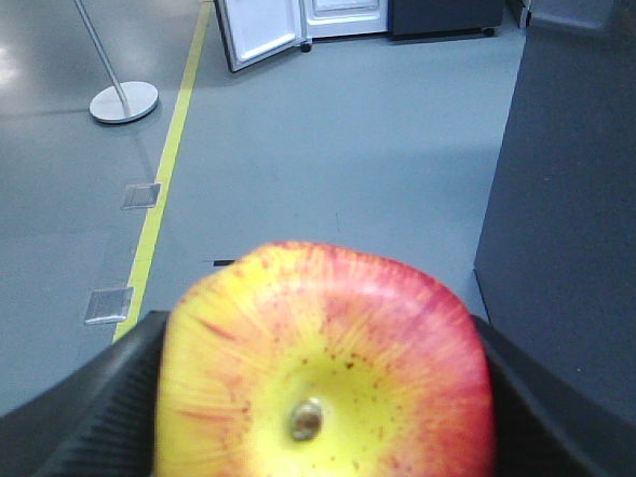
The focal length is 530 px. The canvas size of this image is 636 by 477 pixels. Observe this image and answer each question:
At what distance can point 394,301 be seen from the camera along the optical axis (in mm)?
94

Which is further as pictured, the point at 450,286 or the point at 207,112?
the point at 207,112

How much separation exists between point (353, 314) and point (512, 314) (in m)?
1.190

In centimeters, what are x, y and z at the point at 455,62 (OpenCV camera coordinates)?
(56.7, -73.2, 218.7)

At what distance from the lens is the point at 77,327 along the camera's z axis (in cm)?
146.5

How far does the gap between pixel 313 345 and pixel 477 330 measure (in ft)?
0.104

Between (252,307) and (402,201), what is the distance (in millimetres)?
1615

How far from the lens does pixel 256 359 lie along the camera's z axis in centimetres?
9.0

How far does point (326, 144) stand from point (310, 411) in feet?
6.046

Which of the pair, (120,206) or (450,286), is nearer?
(450,286)

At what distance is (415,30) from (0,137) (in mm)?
1758

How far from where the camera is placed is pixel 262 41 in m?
2.187

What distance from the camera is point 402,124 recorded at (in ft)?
6.353

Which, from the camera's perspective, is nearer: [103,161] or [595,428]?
[595,428]

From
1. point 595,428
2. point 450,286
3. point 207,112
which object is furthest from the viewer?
point 207,112

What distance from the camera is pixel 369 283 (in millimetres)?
96

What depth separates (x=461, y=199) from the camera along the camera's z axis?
1.665 meters

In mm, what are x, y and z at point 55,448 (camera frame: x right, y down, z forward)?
(-33, 26, 69)

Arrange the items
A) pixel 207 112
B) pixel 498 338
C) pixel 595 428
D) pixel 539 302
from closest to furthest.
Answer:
pixel 595 428 < pixel 498 338 < pixel 539 302 < pixel 207 112

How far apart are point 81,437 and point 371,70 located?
2.255m

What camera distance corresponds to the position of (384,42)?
7.659 feet

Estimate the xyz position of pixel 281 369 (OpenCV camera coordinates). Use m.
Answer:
(-0.006, 0.022, 0.091)

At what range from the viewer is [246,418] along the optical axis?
8.8cm
